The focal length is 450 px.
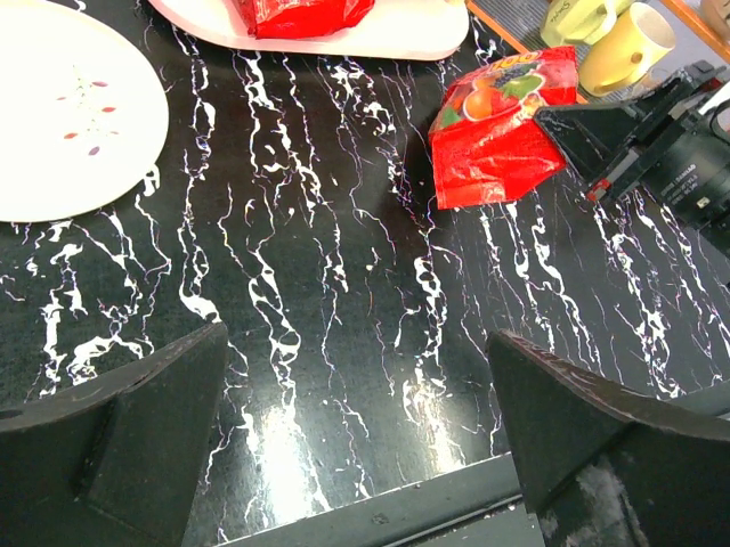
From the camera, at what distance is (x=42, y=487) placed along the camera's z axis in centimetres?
5.3

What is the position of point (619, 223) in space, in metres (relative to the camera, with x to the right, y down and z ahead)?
(0.345, -0.073, 0.602)

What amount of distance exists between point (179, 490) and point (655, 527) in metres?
0.097

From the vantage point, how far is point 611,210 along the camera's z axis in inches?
23.76

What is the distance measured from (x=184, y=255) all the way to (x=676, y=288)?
2.042 ft

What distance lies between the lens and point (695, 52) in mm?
665

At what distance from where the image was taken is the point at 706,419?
0.080 m

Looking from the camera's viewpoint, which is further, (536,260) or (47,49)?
(536,260)

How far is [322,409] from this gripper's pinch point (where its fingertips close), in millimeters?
238

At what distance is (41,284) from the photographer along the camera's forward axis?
0.319m

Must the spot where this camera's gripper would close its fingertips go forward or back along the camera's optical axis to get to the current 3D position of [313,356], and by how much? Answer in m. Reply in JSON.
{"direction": "forward", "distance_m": 0.229}

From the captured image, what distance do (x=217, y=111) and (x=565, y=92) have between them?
12.39 inches

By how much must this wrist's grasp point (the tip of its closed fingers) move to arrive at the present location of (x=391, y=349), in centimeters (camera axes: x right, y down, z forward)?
(2.5, 4.6, 26.0)

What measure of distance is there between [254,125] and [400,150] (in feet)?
0.522

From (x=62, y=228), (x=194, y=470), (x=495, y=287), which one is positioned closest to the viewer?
(x=194, y=470)

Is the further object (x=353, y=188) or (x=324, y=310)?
(x=353, y=188)

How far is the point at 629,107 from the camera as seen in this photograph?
0.315 m

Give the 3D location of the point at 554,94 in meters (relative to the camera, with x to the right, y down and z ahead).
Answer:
(0.161, -0.157, 0.376)

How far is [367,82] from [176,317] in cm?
33.8

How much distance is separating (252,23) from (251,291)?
24.1 centimetres

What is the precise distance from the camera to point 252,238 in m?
0.393

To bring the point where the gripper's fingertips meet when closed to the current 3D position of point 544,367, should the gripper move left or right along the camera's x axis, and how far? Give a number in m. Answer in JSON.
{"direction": "right", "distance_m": 0.048}

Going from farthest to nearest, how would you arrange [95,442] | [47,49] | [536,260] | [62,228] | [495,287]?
[536,260], [495,287], [47,49], [62,228], [95,442]

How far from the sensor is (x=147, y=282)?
0.348m

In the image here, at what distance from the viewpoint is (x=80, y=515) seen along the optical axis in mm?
63

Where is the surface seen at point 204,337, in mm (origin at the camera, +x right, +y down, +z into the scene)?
(-44, 16, 120)

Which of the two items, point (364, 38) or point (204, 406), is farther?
point (364, 38)
